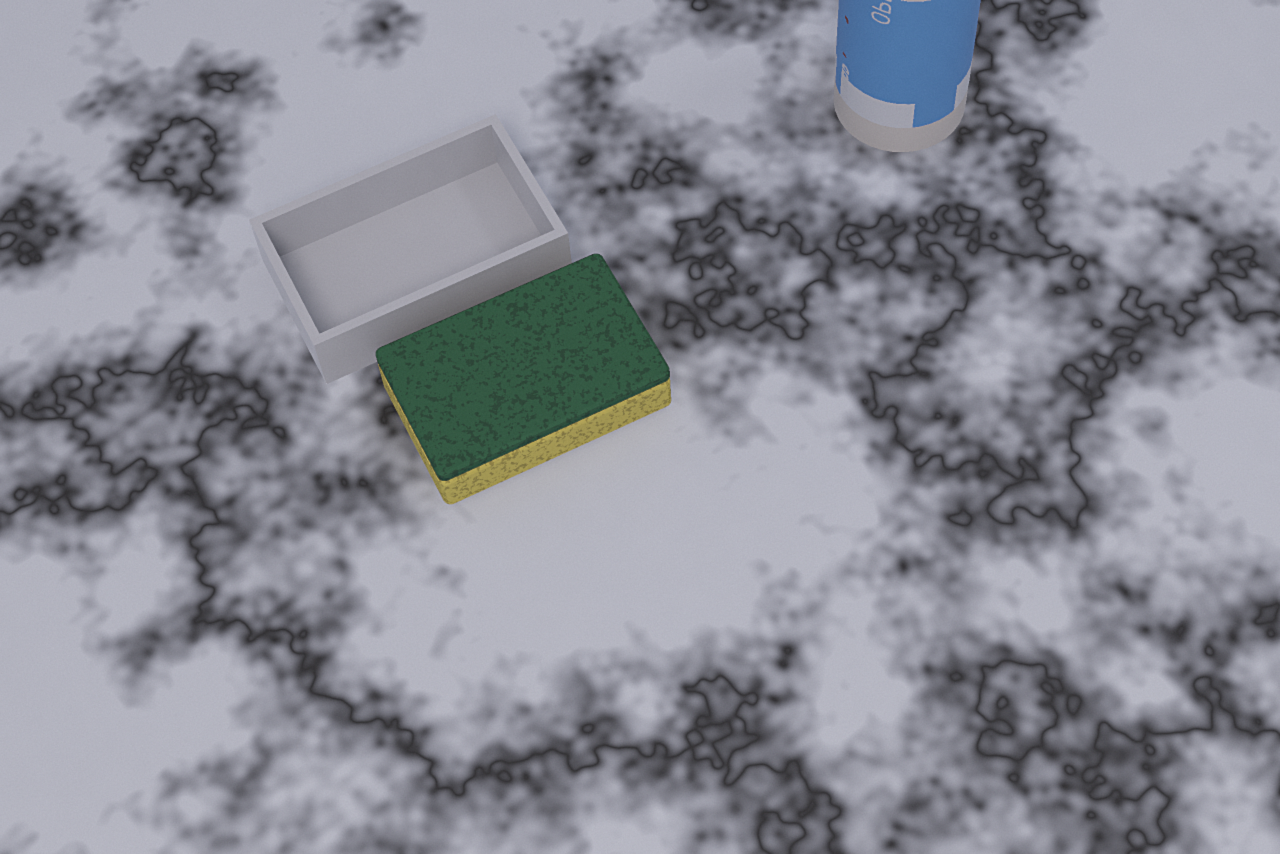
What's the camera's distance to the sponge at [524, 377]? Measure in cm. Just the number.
75.9
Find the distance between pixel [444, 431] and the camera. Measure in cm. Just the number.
75.0
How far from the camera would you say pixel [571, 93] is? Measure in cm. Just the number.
85.0
